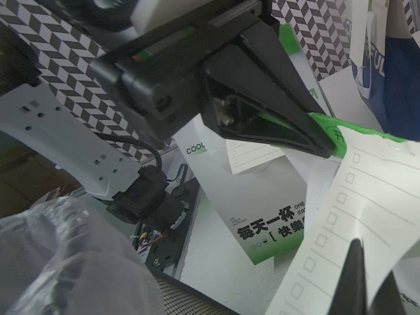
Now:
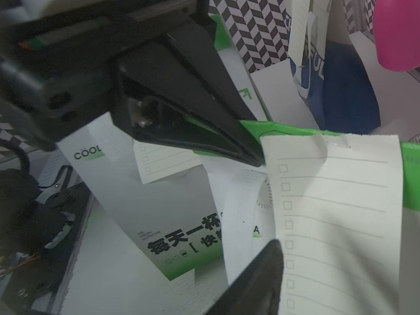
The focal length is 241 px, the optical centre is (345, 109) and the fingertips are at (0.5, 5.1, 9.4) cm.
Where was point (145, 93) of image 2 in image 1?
[227, 92]
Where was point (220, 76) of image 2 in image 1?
[289, 72]
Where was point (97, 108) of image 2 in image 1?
[191, 109]
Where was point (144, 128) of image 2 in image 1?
[227, 126]
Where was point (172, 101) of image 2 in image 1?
[249, 98]
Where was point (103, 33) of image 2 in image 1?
[191, 41]
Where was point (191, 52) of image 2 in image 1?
[261, 50]
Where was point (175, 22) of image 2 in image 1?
[246, 23]
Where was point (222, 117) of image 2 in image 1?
[293, 111]
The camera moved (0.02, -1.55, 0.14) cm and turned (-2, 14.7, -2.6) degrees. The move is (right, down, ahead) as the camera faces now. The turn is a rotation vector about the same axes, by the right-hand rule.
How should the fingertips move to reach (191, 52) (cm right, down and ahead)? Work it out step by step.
Match in image 1: (261, 50)
Lens distortion: small
With the camera's turn undone = (261, 50) rotated by (2, -14.7, 2.6) degrees = (185, 26)
Parallax in y = 26 - 52 = -26 px
Pixels from centre = 26 - 109 = -83 px
Depth = (focal length * move down - pixels from centre * move ahead) / parallax = (241 * (-1.55) - (-83) * 0.14) / (-26) = (-373.55 - (-11.62)) / (-26) = -361.93 / (-26) = 13.9 cm
Right of the camera ≈ -9.0 cm
Down from the camera ≈ -3.1 cm
From the fingertips = (right, down, depth) - fingertips = (-9.0, -3.1, 13.9) - (0.5, 5.1, 9.4) = (-9.5, -8.2, 4.5) cm
If I closed now, would that point be between the fingertips? no
